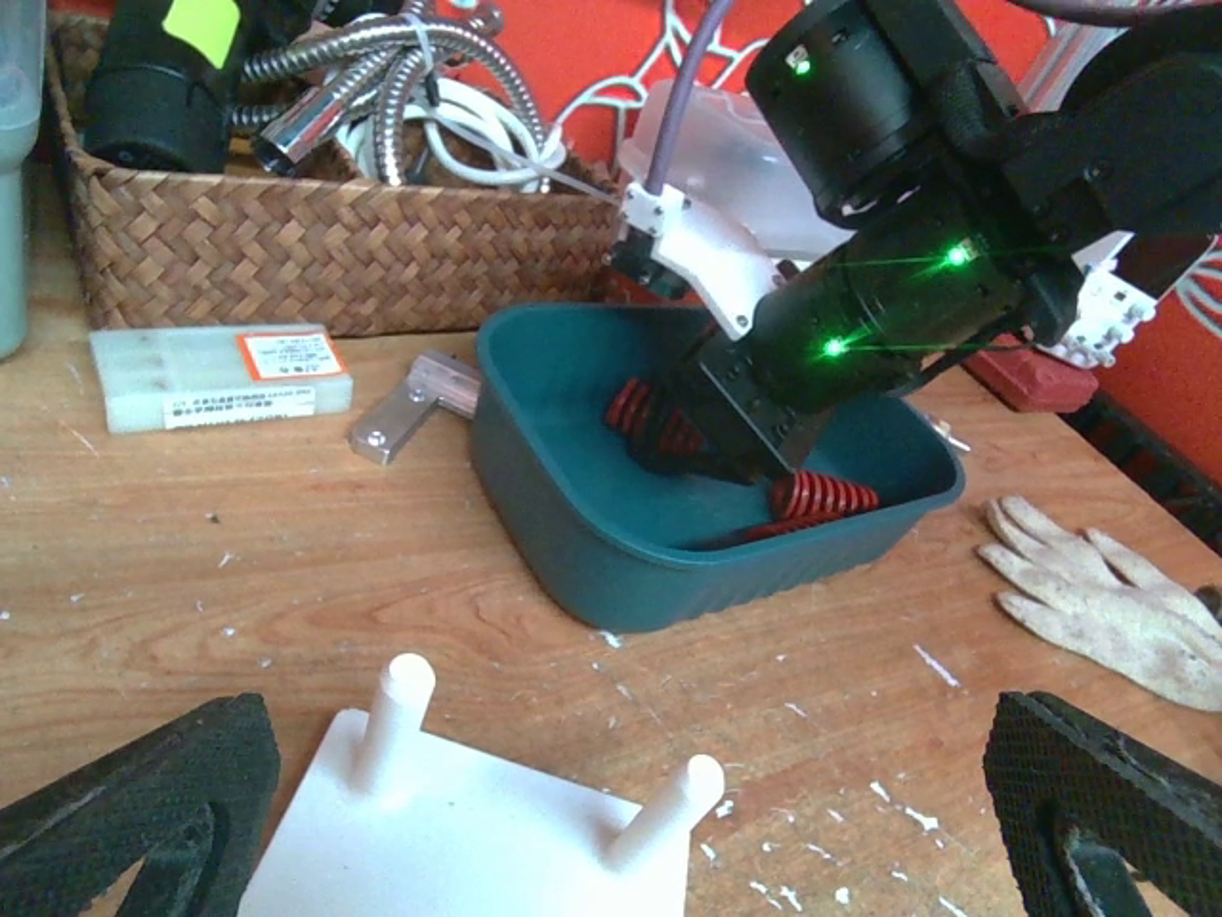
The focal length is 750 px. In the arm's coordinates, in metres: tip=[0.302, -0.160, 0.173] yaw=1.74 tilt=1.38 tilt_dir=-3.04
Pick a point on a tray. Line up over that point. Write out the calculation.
Tray: pixel (573, 526)
Spot straight below the gripper: below the picture
Gap right in the picture ≈ 0.012 m
Gap up in the picture ≈ 0.150 m
Picture right, in the arm's axes = (cos(yaw), sin(yaw)) = (cos(1.74), sin(1.74)) = (-0.168, 0.986)
Picture up, in the arm's axes = (-sin(yaw), cos(yaw)) = (-0.986, -0.168)
Move = gap right · picture right + gap up · picture up = 0.012 · (-0.168, 0.986) + 0.150 · (-0.986, -0.168) = (-0.150, -0.013) m
Target = tip + move = (0.302, -0.160) + (-0.150, -0.013) = (0.152, -0.173) m
Length of the move = √((-0.150)² + (-0.013)²) = 0.151 m
Lined up already (within 0.02 m)? 0.151 ≥ 0.02, so no
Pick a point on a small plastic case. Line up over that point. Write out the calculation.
Small plastic case: pixel (220, 373)
Spot straight below the gripper: below the picture
Gap right in the picture ≈ -0.142 m
Gap up in the picture ≈ 0.219 m
Picture right, in the arm's axes = (cos(yaw), sin(yaw)) = (cos(1.74), sin(1.74)) = (-0.168, 0.986)
Picture up, in the arm's axes = (-sin(yaw), cos(yaw)) = (-0.986, -0.168)
Move = gap right · picture right + gap up · picture up = -0.142 · (-0.168, 0.986) + 0.219 · (-0.986, -0.168) = (-0.192, -0.177) m
Target = tip + move = (0.302, -0.160) + (-0.192, -0.177) = (0.110, -0.337) m
Length of the move = √((-0.192)² + (-0.177)²) = 0.261 m
Lined up already (within 0.02 m)? 0.261 ≥ 0.02, so no
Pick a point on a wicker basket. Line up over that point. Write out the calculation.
Wicker basket: pixel (325, 239)
Spot straight below the gripper: below the picture
Gap right in the picture ≈ -0.121 m
Gap up in the picture ≈ 0.276 m
Picture right, in the arm's axes = (cos(yaw), sin(yaw)) = (cos(1.74), sin(1.74)) = (-0.168, 0.986)
Picture up, in the arm's axes = (-sin(yaw), cos(yaw)) = (-0.986, -0.168)
Move = gap right · picture right + gap up · picture up = -0.121 · (-0.168, 0.986) + 0.276 · (-0.986, -0.168) = (-0.252, -0.166) m
Target = tip + move = (0.302, -0.160) + (-0.252, -0.166) = (0.050, -0.326) m
Length of the move = √((-0.252)² + (-0.166)²) = 0.302 m
Lined up already (within 0.02 m)? 0.302 ≥ 0.02, so no
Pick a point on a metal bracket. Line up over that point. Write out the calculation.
Metal bracket: pixel (411, 405)
Spot straight below the gripper: below the picture
Gap right in the picture ≈ -0.064 m
Gap up in the picture ≈ 0.247 m
Picture right, in the arm's axes = (cos(yaw), sin(yaw)) = (cos(1.74), sin(1.74)) = (-0.168, 0.986)
Picture up, in the arm's axes = (-sin(yaw), cos(yaw)) = (-0.986, -0.168)
Move = gap right · picture right + gap up · picture up = -0.064 · (-0.168, 0.986) + 0.247 · (-0.986, -0.168) = (-0.233, -0.105) m
Target = tip + move = (0.302, -0.160) + (-0.233, -0.105) = (0.069, -0.265) m
Length of the move = √((-0.233)² + (-0.105)²) = 0.256 m
Lined up already (within 0.02 m)? 0.256 ≥ 0.02, so no
